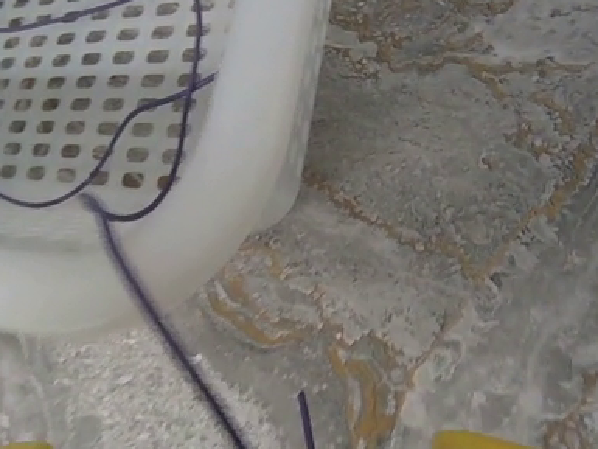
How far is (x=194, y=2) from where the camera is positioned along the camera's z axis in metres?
0.220

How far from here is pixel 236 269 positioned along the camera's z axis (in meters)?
0.199

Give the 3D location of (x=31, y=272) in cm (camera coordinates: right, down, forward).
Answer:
(-4.4, 0.8, 9.5)

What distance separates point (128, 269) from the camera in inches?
3.46

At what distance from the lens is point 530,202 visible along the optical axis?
0.173 meters

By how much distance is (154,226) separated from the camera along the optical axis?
0.088 m

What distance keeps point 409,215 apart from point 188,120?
3.25 inches

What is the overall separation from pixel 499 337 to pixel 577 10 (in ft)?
0.312

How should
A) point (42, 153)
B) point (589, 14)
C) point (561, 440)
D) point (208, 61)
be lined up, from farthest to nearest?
1. point (42, 153)
2. point (208, 61)
3. point (589, 14)
4. point (561, 440)

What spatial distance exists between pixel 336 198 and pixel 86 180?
3.72 inches

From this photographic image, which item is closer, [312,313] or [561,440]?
[561,440]

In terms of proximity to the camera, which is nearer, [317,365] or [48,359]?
[317,365]

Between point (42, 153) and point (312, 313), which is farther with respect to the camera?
point (42, 153)

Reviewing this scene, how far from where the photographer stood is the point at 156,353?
0.202 metres

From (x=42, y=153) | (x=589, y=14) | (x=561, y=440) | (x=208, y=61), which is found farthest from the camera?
(x=42, y=153)

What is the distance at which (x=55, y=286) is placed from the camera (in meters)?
0.092

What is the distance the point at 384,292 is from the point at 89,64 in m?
0.148

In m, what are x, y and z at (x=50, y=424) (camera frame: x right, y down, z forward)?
(-0.090, 0.073, 0.211)

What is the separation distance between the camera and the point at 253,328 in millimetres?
192

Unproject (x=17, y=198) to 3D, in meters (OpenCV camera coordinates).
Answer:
(-0.112, -0.011, 0.231)

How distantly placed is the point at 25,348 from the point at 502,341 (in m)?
0.169

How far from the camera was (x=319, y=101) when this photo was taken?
7.95 inches

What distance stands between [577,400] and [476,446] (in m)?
0.087
